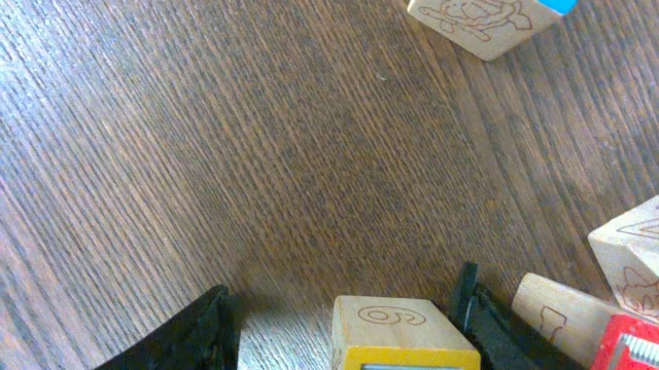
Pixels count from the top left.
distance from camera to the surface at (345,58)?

~0.100 m

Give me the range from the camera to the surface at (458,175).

~0.103 m

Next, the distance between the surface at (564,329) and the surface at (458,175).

~0.048 m

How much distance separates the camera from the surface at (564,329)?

~0.083 m

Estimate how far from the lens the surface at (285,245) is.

~0.101 m

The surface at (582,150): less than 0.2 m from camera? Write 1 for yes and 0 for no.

1

